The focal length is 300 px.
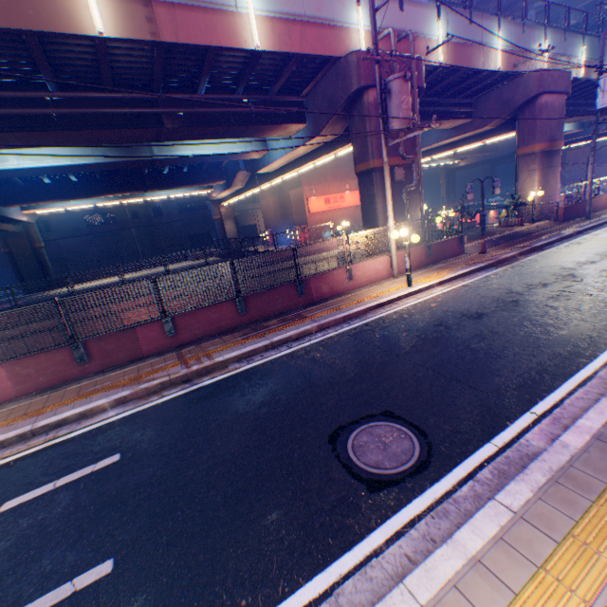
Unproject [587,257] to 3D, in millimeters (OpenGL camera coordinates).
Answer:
(11341, 1837, -12117)

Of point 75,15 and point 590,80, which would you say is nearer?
point 75,15

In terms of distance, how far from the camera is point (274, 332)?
935 cm

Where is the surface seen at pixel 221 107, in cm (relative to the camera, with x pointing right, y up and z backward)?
(-381, 910, -1411)

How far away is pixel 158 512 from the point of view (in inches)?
161

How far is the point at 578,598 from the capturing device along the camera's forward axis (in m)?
2.42

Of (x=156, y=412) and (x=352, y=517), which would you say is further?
(x=156, y=412)

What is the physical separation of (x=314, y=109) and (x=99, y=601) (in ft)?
58.8

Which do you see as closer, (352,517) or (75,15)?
(352,517)

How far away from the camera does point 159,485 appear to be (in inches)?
179

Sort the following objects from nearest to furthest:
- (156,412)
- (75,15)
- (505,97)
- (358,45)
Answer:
(156,412)
(75,15)
(358,45)
(505,97)

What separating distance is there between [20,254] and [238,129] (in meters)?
31.0

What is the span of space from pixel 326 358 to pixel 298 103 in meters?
14.4

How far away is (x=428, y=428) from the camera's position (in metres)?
4.75

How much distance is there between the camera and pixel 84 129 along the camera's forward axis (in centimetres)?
1190

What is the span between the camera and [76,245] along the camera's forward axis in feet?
139

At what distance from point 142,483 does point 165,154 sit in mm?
18595

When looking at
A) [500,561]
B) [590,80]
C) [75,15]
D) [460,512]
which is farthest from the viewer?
[590,80]

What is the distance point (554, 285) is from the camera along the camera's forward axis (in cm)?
973

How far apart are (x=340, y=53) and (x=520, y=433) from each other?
49.5 ft

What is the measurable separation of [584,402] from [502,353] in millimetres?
1831

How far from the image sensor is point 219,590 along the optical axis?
3.09m

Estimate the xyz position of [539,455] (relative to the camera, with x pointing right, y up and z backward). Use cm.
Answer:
(288, -186, -371)
